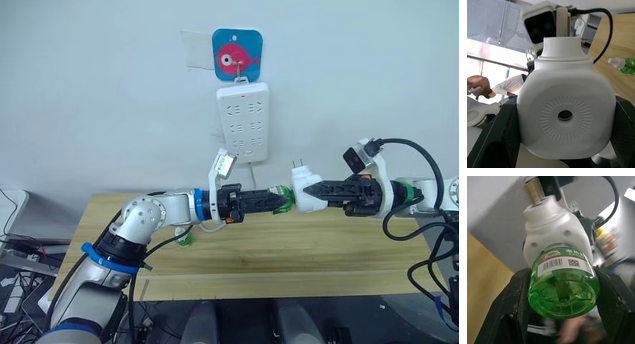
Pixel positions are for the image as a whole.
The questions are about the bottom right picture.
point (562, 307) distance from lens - 8.3 cm
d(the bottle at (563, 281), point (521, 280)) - 2.4 cm
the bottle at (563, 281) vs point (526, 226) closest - the bottle at (563, 281)
